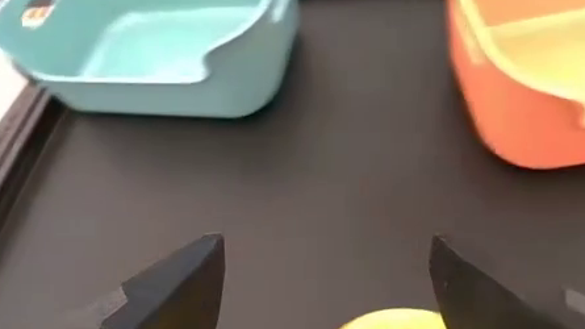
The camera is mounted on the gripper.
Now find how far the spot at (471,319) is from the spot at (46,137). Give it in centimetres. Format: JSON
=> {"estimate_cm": 34.1}
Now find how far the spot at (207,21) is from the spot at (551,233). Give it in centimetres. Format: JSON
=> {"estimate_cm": 30.7}
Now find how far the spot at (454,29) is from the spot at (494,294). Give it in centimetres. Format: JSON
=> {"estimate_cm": 22.2}
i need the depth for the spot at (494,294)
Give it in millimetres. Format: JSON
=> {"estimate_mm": 77}
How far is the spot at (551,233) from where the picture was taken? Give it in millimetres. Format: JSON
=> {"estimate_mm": 219}
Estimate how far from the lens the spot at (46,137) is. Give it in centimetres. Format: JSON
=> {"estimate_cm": 33.2}
